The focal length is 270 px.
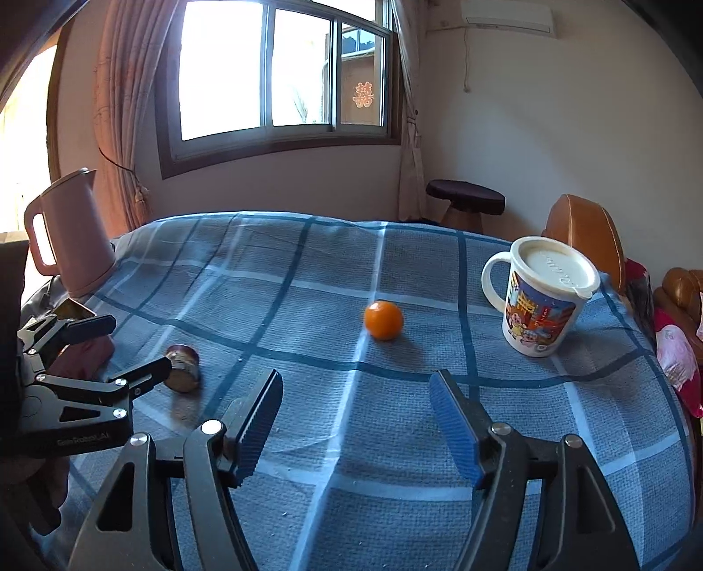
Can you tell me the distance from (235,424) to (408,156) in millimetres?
2350

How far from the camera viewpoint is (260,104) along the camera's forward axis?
3.622 feet

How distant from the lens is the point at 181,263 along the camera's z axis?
0.34 metres

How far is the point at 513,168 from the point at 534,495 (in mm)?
2305

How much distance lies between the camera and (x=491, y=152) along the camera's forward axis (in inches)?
69.00

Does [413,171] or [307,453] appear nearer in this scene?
[307,453]

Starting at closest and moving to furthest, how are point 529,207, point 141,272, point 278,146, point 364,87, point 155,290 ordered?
point 155,290
point 141,272
point 278,146
point 364,87
point 529,207

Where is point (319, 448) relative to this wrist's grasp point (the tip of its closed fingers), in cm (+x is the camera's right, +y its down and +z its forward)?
(-2.5, 6.1, 3.2)

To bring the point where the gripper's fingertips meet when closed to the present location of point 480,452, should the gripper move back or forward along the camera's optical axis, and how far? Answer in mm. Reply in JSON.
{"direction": "back", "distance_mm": 65}

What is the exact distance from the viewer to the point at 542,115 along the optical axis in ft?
4.25

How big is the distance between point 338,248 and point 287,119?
4.758ft

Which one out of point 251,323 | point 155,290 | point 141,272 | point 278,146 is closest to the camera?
point 251,323

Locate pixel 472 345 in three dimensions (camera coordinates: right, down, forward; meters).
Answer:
(0.115, 0.042, 0.244)

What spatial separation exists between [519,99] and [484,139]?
1.649 ft

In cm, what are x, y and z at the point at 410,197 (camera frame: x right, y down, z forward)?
(48.5, -90.5, 217.1)

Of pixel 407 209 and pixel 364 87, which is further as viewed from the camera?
pixel 407 209

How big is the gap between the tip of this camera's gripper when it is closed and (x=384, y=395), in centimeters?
8.2

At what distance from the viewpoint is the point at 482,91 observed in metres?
1.50

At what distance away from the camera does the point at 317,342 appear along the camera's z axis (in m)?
0.25

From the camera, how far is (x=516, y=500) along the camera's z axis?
0.138ft

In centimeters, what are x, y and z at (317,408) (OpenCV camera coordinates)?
(-2.8, 8.0, 19.2)

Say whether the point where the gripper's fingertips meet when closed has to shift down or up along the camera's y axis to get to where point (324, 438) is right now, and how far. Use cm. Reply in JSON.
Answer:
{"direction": "down", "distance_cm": 5.6}

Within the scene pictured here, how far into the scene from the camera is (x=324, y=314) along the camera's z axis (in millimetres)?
279

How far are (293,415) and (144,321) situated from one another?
23.8cm

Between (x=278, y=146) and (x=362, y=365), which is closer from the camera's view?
(x=362, y=365)

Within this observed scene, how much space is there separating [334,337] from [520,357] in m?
0.19

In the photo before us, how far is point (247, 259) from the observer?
335 millimetres
